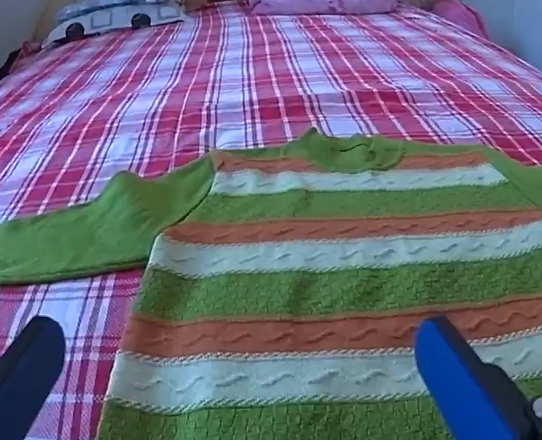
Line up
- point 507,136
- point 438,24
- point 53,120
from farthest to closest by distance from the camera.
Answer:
point 438,24 > point 53,120 > point 507,136

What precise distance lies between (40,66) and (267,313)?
1.264 m

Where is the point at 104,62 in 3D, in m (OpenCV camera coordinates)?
(-0.459, -0.437, 1.039)

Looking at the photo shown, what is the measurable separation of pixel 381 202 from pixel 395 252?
0.084m

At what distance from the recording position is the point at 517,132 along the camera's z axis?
557 mm

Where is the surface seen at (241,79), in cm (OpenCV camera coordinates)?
(-5.6, -27.9, 79.6)

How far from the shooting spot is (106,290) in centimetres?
34.8

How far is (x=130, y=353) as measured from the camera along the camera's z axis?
283 millimetres

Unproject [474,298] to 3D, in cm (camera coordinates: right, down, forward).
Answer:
(16.4, 6.4, 30.4)

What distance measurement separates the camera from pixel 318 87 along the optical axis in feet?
2.392

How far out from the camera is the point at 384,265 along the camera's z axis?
34.2 cm

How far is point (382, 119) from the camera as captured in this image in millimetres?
608

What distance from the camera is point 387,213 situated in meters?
0.406

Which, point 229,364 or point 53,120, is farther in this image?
point 53,120

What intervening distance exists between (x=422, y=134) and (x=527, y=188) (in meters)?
0.191

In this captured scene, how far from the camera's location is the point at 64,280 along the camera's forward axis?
359 mm

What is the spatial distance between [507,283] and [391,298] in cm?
10.6

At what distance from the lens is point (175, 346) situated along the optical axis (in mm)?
295

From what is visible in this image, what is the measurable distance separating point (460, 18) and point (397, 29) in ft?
2.261

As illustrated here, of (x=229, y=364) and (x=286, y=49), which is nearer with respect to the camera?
(x=229, y=364)

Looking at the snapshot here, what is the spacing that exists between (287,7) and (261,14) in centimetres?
9.8

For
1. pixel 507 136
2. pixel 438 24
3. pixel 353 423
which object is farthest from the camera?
pixel 438 24

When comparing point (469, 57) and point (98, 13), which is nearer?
point (469, 57)
